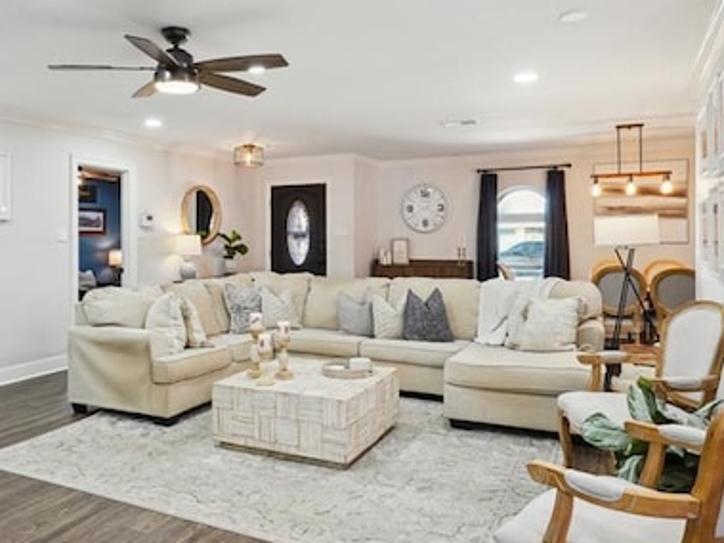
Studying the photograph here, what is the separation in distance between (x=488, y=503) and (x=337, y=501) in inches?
28.7

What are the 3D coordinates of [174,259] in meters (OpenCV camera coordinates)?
(-2.29, -0.16, 7.21)

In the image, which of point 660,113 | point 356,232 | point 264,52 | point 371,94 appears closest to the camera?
point 264,52

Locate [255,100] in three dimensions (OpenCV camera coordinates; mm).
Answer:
(-905, -1437, 4970)

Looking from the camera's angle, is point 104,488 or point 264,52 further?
point 264,52

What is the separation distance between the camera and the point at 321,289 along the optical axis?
236 inches

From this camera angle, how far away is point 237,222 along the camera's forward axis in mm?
8663

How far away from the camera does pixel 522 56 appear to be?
12.9ft

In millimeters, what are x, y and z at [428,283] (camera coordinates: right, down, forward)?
(580, 103, 5536)

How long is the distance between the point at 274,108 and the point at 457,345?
256cm

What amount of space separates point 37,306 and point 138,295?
5.48 feet

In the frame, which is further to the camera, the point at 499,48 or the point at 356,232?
the point at 356,232

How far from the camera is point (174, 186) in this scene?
7.24 m

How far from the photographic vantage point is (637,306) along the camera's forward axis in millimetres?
5986

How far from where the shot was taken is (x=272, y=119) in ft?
18.8

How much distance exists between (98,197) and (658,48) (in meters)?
7.76

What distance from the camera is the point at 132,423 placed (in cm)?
416

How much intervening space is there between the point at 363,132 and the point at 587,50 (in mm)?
3055

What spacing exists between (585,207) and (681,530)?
6.62m

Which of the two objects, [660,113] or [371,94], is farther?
[660,113]

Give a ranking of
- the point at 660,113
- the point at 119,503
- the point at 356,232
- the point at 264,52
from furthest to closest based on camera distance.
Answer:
the point at 356,232
the point at 660,113
the point at 264,52
the point at 119,503

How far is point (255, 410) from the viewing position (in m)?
3.59

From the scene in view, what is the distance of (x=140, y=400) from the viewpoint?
13.6 ft
